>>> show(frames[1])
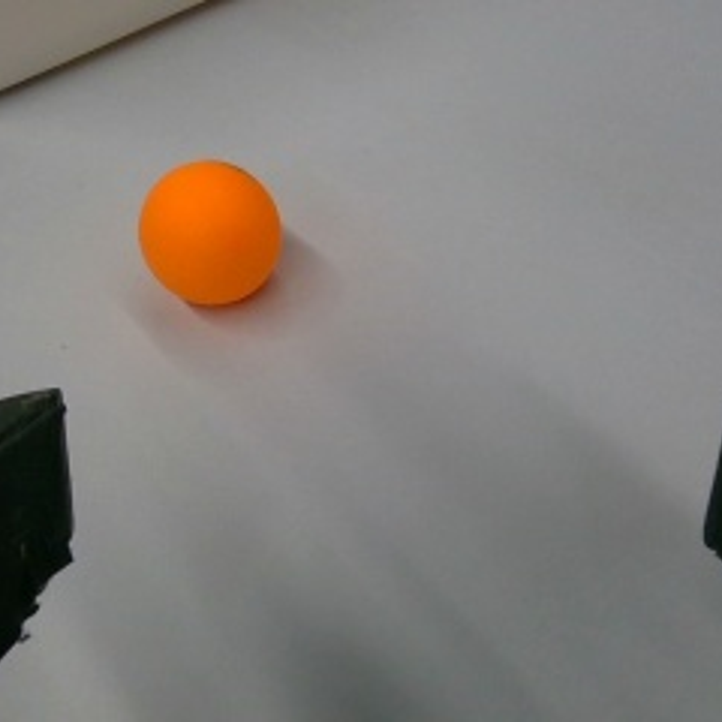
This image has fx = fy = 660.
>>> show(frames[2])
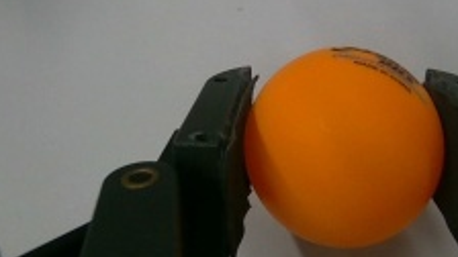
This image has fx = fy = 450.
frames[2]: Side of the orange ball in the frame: right.
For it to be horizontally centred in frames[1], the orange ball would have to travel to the right.
